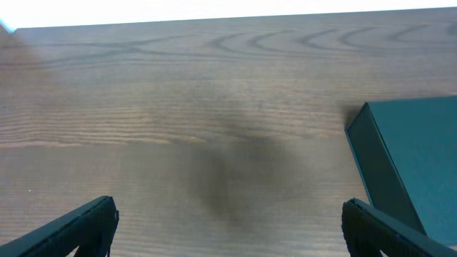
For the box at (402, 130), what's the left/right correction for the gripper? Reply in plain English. That's 22 centimeters right.
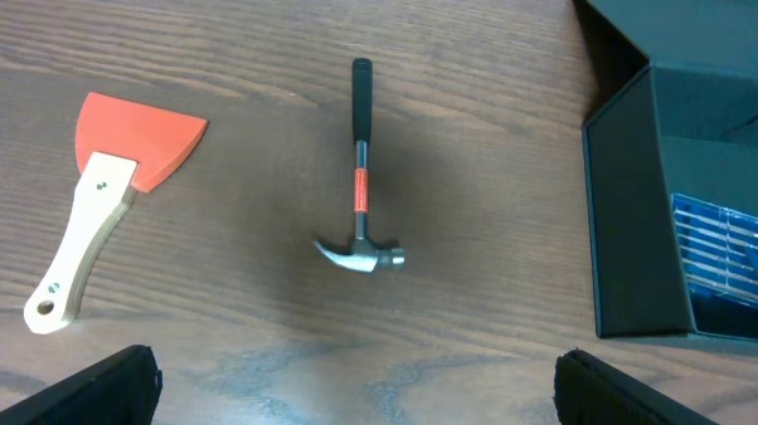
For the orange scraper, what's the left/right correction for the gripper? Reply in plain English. That's 17 centimeters left.
